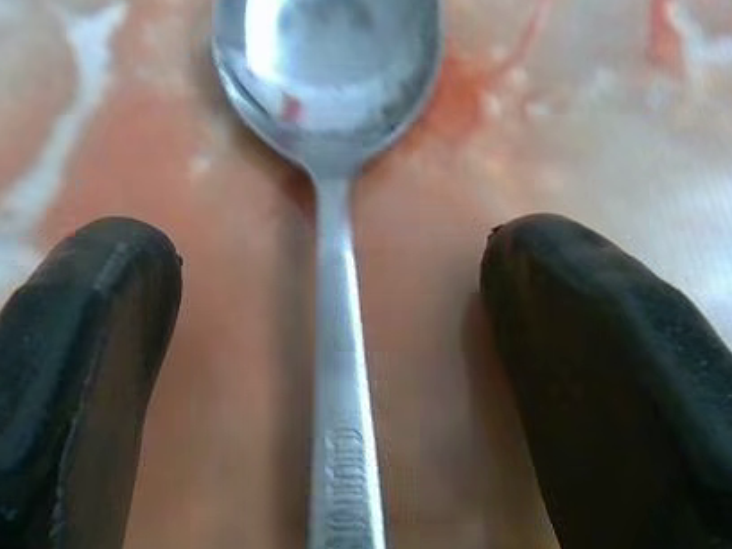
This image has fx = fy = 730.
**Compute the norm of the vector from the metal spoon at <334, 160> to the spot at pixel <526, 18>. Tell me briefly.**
Around 4.9cm.

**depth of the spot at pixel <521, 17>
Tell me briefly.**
13.9cm from the camera.

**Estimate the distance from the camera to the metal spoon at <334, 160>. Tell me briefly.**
Roughly 11.8cm from the viewpoint.

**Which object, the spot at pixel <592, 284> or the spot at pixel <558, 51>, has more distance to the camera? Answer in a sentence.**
The spot at pixel <558, 51> is more distant.

